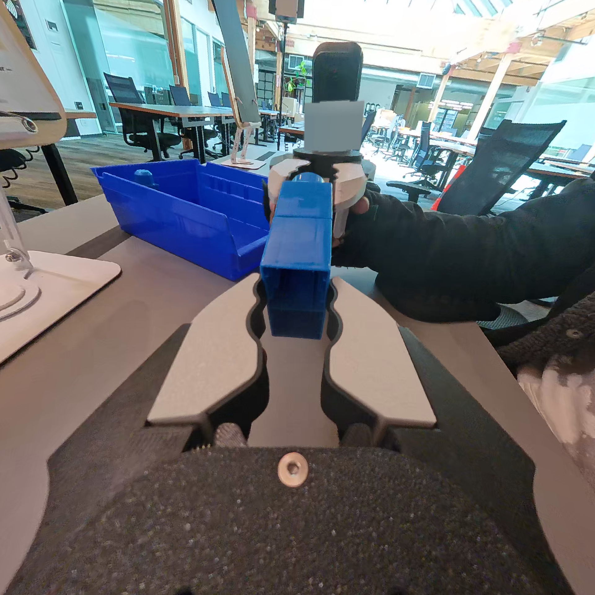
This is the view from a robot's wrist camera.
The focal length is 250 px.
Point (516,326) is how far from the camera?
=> 0.327 metres or so.
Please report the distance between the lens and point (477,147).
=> That's 2.963 metres.
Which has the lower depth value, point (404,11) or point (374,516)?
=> It looks like point (374,516) is nearer.
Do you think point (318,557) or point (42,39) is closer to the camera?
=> Point (318,557) is the nearer one.
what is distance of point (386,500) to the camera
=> That's 0.045 metres.
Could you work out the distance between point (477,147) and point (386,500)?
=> Approximately 4.033 metres.
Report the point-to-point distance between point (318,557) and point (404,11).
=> About 7.668 metres apart.
